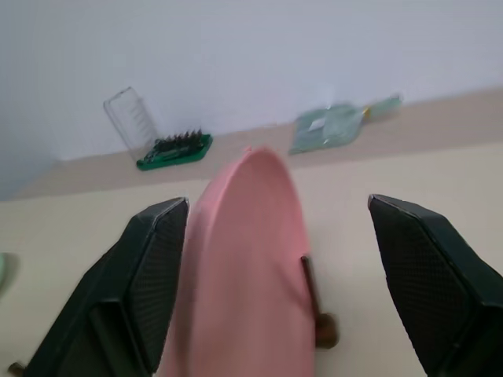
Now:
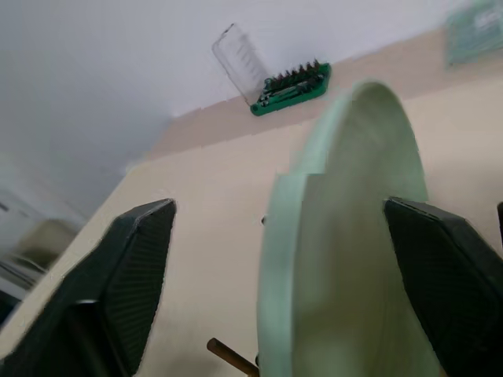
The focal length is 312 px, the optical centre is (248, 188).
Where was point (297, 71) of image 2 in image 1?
[182, 137]
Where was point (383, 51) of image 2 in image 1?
[253, 133]
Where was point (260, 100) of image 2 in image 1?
[147, 157]
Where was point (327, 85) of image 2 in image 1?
[205, 152]
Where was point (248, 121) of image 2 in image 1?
[132, 174]
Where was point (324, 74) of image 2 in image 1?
[205, 143]
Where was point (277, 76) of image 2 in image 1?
[166, 138]
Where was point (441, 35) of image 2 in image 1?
[292, 129]
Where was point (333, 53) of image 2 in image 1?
[215, 127]
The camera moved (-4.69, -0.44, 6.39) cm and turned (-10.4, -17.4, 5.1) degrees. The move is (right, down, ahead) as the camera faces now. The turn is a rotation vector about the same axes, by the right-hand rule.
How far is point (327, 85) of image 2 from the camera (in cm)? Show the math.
Match in image 1: (205, 152)
Lens distortion: small
With the camera's turn undone = (205, 152) rotated by (10.4, 17.4, -5.1) degrees = (295, 92)
Disparity in x = 295 - 327 = -32 px
Pixels from centre = 295 - 248 = 47 px
Depth = (focal length * move right - pixels from centre * move ahead) / disparity = (312 * (-4.69) - 47 * 6.39) / (-32) = (-1463.28 - 300.33) / (-32) = -1763.61 / (-32) = 55.1 cm
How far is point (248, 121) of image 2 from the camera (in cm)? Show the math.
Match in image 1: (132, 174)
Lens distortion: small
With the camera's turn undone = (132, 174) rotated by (10.4, 17.4, -5.1) degrees = (227, 124)
Disparity in x = 227 - 248 = -21 px
Pixels from centre = 227 - 248 = -21 px
Depth = (focal length * move right - pixels from centre * move ahead) / disparity = (312 * (-4.69) - (-21) * 6.39) / (-21) = (-1463.28 - (-134.19)) / (-21) = -1329.09 / (-21) = 63.3 cm
